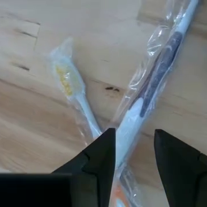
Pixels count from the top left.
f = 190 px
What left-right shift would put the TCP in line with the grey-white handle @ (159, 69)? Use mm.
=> right 18 mm
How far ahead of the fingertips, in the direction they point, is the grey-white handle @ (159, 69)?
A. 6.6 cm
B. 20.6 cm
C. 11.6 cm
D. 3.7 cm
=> D.
